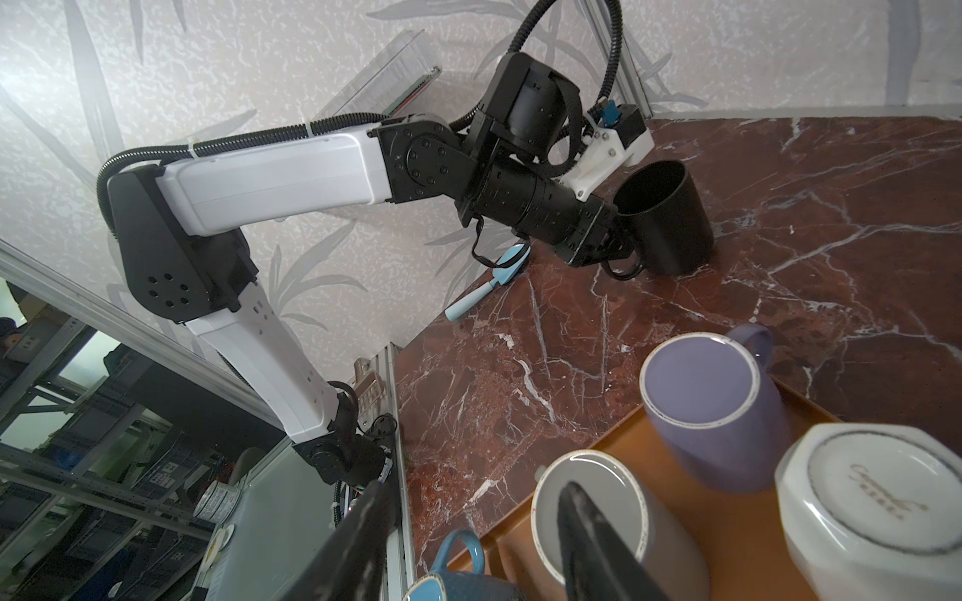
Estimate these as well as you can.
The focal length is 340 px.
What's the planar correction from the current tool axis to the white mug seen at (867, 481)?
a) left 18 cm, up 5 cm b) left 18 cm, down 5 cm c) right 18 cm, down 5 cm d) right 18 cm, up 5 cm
c

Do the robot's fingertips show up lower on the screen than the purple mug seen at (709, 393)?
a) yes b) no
a

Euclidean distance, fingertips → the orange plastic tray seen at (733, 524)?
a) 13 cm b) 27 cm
b

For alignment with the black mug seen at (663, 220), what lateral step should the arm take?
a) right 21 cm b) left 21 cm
a

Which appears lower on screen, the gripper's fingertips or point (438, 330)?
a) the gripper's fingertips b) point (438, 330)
a

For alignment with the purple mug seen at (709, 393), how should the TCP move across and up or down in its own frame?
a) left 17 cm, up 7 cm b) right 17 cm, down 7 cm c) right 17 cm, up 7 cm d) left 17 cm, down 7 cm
b

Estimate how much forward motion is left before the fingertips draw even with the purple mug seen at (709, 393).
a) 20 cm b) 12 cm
b

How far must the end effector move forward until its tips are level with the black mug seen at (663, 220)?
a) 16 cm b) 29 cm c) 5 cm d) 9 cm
b

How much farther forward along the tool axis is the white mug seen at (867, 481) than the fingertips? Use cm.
4 cm

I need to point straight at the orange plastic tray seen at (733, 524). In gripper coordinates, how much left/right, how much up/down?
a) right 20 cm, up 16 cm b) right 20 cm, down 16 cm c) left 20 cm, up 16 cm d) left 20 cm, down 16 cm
b

